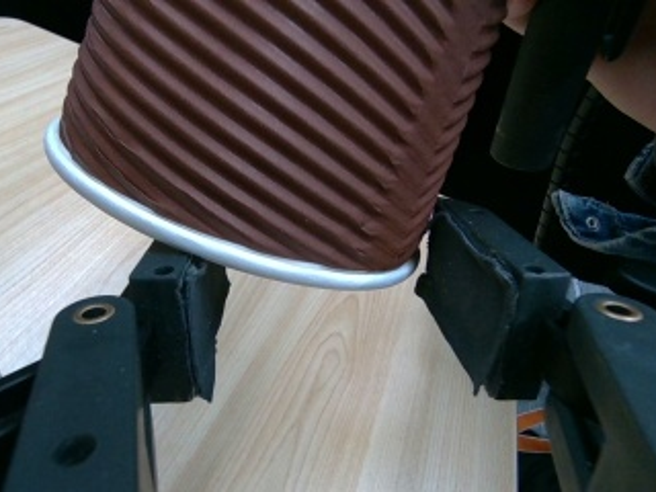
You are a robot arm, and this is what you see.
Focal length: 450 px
(1) Do you have the cup in sight? (yes/no)
Solution: yes
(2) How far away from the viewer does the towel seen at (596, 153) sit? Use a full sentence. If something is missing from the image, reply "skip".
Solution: skip
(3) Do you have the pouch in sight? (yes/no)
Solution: no
(4) What's the camera depth reading for the point at (285, 218)? Use a full sentence.
Solution: The depth of the point at (285, 218) is 0.082 metres.
(5) Depth reading at the point at (632, 392)? Use a full sentence.
Solution: Relative to the camera, the point at (632, 392) sits at a depth of 0.058 metres.
